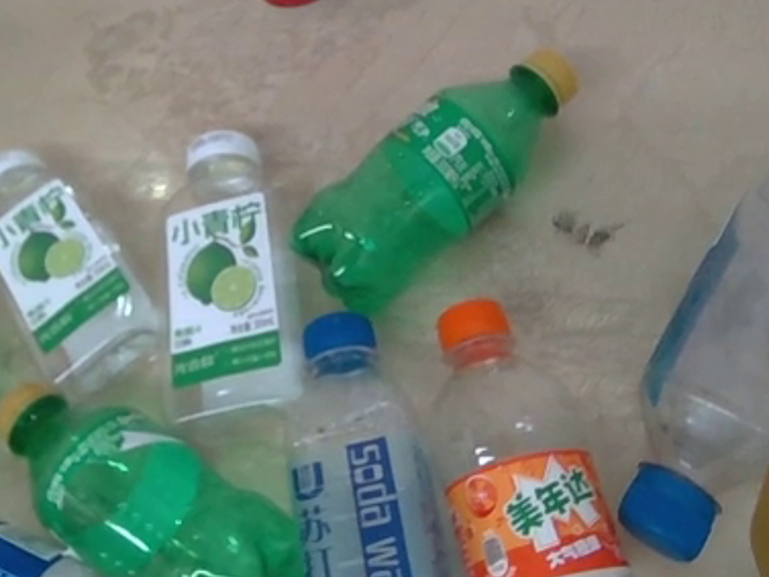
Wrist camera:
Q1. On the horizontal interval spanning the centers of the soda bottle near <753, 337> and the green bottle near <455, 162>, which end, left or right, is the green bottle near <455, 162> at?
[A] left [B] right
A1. [A] left

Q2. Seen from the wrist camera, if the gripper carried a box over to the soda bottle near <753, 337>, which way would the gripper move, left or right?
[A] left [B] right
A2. [B] right

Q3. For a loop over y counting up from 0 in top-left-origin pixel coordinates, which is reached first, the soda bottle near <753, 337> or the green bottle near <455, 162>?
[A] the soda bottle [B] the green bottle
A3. [B] the green bottle

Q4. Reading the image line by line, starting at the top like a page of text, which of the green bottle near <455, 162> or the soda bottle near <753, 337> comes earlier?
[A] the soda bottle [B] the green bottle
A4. [B] the green bottle

